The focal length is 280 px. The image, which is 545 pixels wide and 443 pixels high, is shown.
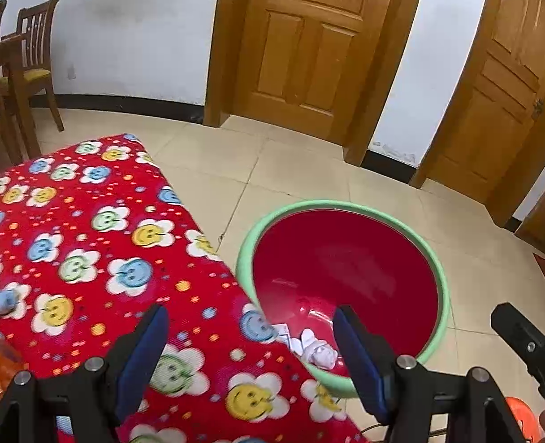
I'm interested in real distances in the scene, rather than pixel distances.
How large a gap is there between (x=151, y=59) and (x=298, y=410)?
1776 millimetres

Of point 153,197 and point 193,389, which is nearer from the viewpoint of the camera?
point 193,389

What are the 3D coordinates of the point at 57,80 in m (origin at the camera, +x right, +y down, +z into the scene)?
(-1.614, -1.122, 1.419)

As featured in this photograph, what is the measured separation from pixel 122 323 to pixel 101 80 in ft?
6.401

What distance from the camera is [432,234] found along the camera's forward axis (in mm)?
1297

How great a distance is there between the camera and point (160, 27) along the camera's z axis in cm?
119.0

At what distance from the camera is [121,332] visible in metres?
0.159

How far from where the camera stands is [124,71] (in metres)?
1.389

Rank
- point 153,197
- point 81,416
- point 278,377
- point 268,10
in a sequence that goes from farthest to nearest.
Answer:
point 268,10, point 153,197, point 278,377, point 81,416

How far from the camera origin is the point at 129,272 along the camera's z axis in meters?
0.196

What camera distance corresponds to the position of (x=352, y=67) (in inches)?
55.41

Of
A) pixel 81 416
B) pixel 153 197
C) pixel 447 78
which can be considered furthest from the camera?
pixel 447 78

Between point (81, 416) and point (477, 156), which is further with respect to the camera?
point (477, 156)

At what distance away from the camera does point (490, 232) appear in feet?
4.930

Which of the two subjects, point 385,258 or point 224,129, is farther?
point 224,129

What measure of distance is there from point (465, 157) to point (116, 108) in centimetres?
245.0

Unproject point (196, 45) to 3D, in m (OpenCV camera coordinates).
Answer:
(-0.402, -0.985, 1.269)

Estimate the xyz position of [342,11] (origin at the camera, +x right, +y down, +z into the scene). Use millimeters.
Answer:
(417, -1188, 1189)

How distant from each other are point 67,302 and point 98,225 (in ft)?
0.280

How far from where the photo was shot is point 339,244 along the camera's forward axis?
394 mm

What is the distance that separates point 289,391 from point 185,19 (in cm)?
164.7

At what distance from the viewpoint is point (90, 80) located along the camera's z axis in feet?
4.708

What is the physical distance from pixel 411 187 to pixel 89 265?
69.18 inches
